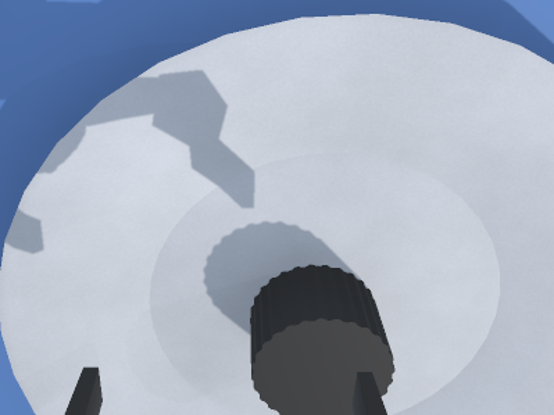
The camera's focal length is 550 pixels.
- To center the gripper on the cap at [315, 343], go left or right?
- The answer is right.
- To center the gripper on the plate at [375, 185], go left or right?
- The answer is right.
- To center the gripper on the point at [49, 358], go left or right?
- The answer is left.
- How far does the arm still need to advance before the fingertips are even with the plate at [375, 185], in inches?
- 2.0 inches in the pointing direction.
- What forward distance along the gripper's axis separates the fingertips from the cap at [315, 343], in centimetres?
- Something like 2.3 centimetres.
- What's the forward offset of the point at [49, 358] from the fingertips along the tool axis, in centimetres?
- 3.7 centimetres from the fingertips.
